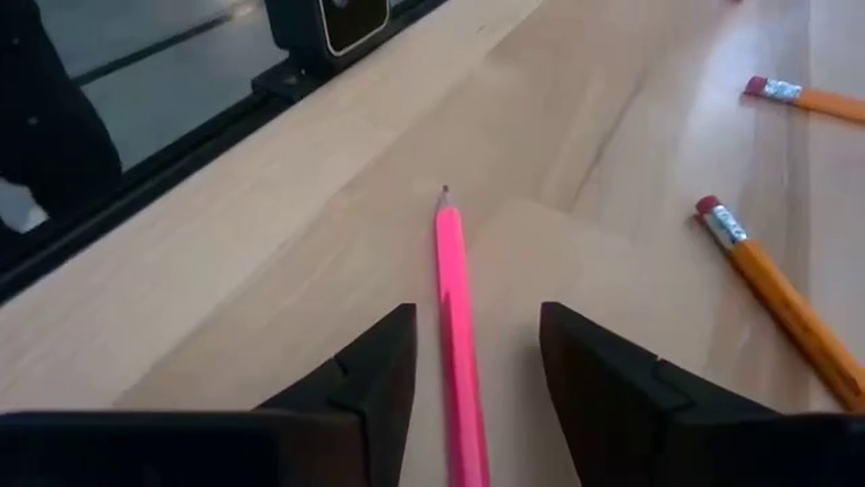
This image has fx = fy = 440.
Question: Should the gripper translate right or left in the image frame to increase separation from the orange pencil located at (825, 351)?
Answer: left

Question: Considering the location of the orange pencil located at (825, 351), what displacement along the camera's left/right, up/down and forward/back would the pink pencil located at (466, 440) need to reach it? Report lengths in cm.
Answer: right 9.4 cm, up 1.5 cm, forward 1.7 cm

